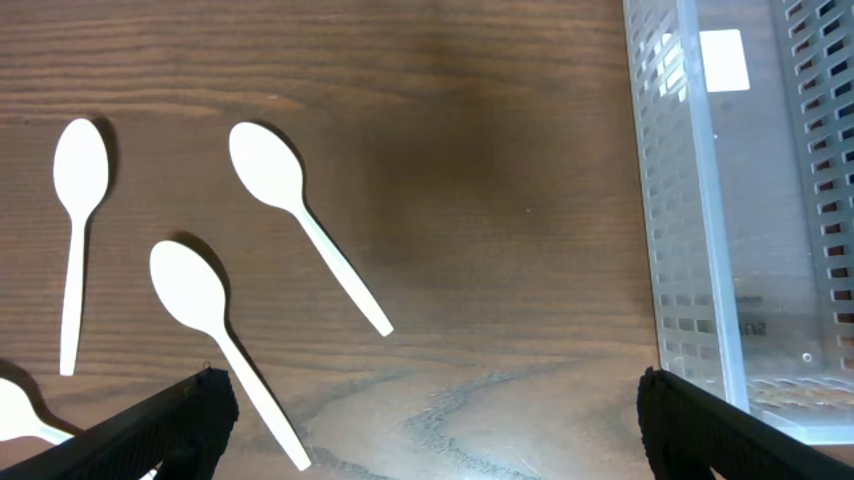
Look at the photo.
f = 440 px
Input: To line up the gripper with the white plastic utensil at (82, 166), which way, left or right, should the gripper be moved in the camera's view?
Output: Left.
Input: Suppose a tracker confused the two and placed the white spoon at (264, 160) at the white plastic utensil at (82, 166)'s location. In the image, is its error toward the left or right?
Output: Left.
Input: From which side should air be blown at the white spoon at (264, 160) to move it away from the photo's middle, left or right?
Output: Right.
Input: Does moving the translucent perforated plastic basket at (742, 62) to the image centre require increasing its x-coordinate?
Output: No.
